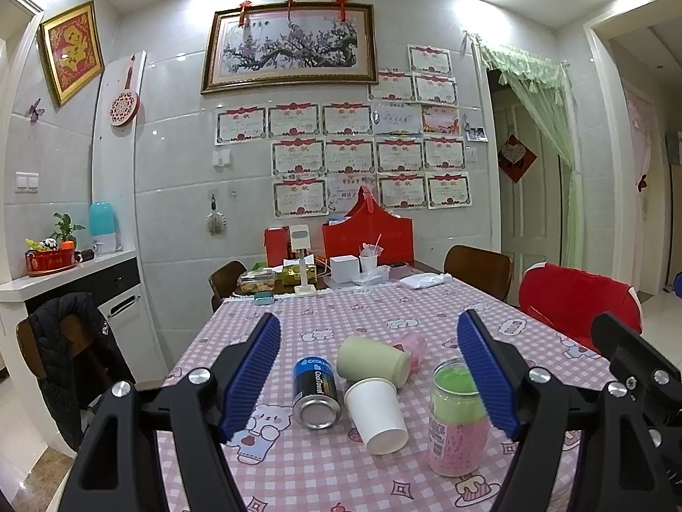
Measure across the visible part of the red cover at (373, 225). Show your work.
Real size ≈ 42.1 cm
Edge pixels: (323, 225), (412, 225)
Size in the image = 412 - 323 = 89 px
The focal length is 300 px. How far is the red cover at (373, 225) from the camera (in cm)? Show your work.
Depth = focal length · real size / size in the image = 300 · 42.1 / 89 = 141.9 cm
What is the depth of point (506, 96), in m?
2.240
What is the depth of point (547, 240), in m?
2.187
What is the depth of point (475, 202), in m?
1.703
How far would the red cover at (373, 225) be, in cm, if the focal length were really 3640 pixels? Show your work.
Depth = focal length · real size / size in the image = 3640 · 42.1 / 89 = 1721.8 cm
